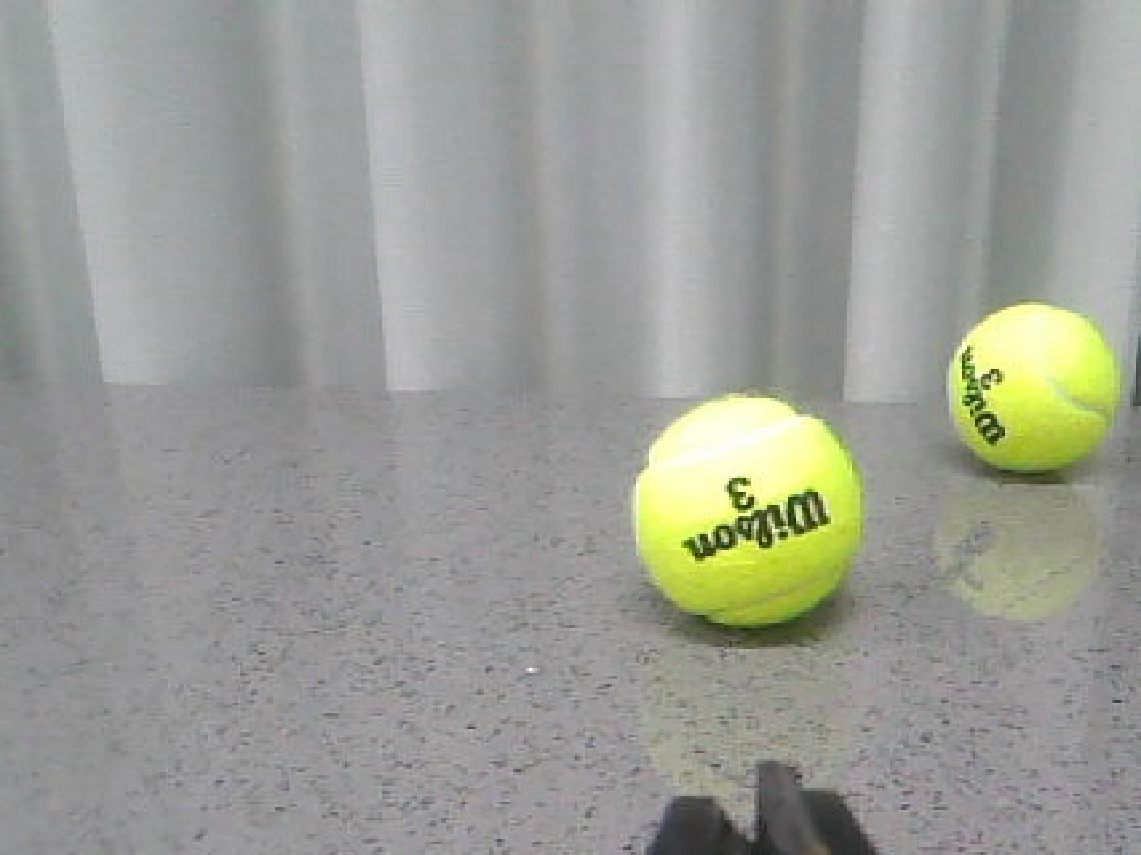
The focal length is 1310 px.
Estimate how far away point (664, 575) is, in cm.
38.7
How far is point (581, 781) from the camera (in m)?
0.319
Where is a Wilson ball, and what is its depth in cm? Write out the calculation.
Position in the image: (746, 511)
Endpoints: (634, 511), (864, 511)
Apparent size = 864 − 634 = 230 px
Physical size ≈ 6.8 cm
Distance from the camera = focal length × physical size / apparent size = 1310 × 6.8 / 230 = 38.7 cm
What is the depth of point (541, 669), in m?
0.377
